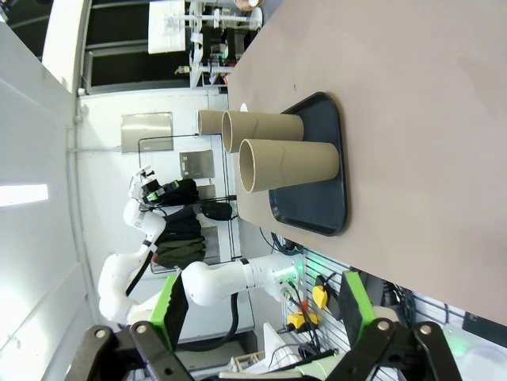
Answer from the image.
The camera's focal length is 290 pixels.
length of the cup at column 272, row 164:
17.2 cm
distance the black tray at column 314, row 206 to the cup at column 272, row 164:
19.5 cm
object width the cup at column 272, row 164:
7.0 cm
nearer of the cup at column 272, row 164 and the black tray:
the cup
